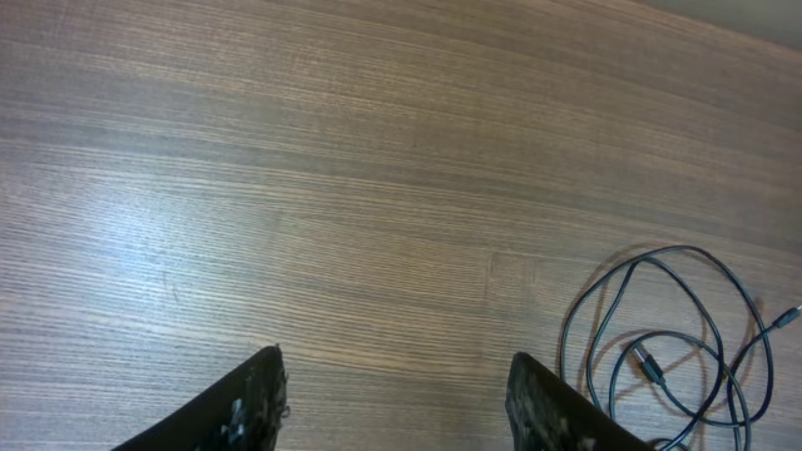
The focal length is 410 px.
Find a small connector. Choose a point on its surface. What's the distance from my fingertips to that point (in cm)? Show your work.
Where the fingertips would meet: at (397, 370), depth ~ 9.5 cm
Small connector: at (647, 363), depth ~ 32.4 cm
Ahead = object depth - fingertip depth = 32.4 - 9.5 = 22.9 cm
Right of the fingertips ~ 19.9 cm
Down from the fingertips ~ 7.7 cm
Straight-line distance = sqrt(ahead**2 + right**2 + down**2) = sqrt(22.9**2 + 19.9**2 + 7.7**2) = 31.3 cm
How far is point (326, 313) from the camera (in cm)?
28.8
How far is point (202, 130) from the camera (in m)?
0.30
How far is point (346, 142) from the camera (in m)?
0.32
